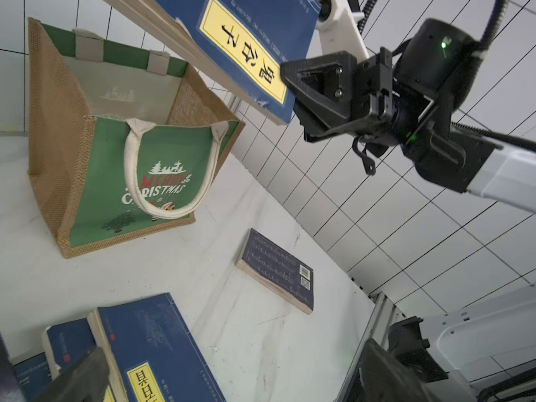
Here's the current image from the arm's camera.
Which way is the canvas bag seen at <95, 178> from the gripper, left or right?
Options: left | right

left

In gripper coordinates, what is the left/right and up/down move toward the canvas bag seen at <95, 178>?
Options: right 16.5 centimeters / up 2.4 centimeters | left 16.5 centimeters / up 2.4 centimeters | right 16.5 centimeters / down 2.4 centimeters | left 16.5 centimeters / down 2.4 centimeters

left 16.5 centimeters / down 2.4 centimeters

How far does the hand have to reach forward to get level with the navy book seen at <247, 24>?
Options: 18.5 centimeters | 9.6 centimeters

18.5 centimeters

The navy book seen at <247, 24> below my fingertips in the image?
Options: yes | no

no

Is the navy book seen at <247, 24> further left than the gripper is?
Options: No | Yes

No

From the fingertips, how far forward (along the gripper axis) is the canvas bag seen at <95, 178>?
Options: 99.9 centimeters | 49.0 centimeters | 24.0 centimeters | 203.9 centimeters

24.0 centimeters

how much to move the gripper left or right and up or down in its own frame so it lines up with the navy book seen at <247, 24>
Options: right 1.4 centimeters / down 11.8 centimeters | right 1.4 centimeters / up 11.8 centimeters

right 1.4 centimeters / up 11.8 centimeters

